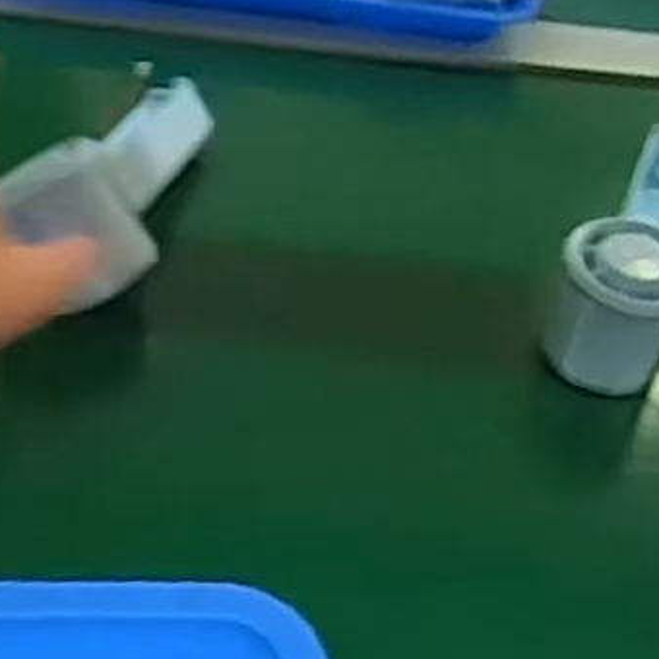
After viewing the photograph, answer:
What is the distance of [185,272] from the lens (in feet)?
2.156

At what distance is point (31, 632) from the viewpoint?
460 millimetres

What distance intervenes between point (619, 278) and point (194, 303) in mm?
217

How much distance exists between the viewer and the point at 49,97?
0.860 meters

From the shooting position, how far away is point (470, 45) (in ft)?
2.439

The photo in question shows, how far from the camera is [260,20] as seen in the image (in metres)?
0.767

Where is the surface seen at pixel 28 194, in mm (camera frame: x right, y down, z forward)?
(-123, -55, 522)

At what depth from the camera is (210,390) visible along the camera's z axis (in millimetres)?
664

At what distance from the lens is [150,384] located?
664mm

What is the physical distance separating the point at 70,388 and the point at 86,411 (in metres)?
0.015

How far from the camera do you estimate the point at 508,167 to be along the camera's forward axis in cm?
76.3

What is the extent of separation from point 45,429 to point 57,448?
0.039 feet

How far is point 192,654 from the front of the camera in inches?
17.85

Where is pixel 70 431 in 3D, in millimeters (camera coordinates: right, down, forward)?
(-135, 53, 668)

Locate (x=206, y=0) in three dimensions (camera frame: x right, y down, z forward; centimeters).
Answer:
(-7.3, -19.3, 76.0)
